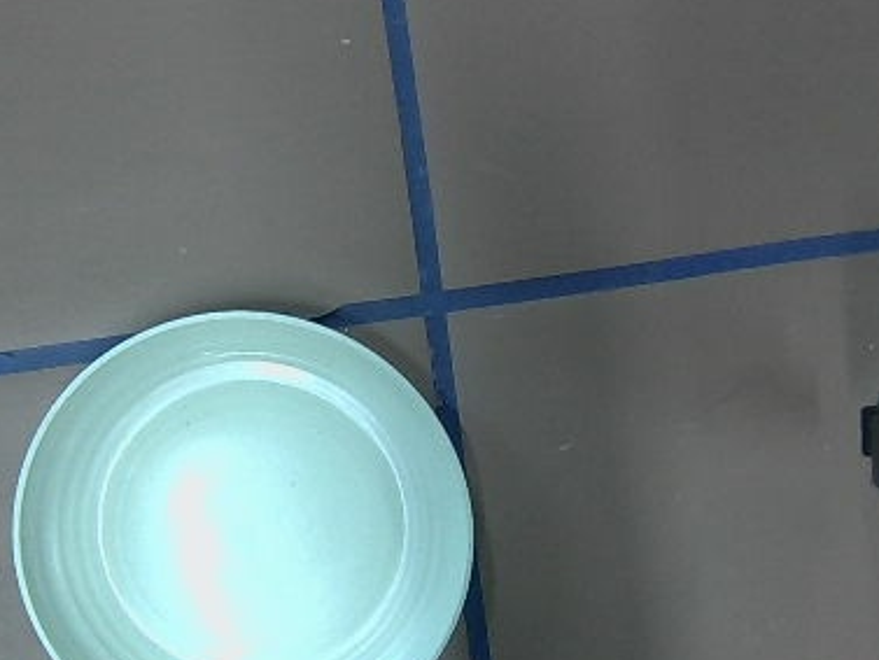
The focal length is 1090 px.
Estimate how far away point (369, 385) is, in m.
0.471
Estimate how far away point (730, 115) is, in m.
0.480
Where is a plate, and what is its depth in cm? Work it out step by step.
Location: (245, 497)
Opposite edges: (15, 535), (472, 535)
Apparent size = 472 − 15 = 457 px
Real size ≈ 19.6 cm
Depth = focal length × real size ÷ apparent size = 1090 × 19.6 ÷ 457 = 46.7 cm
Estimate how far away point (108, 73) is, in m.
0.459
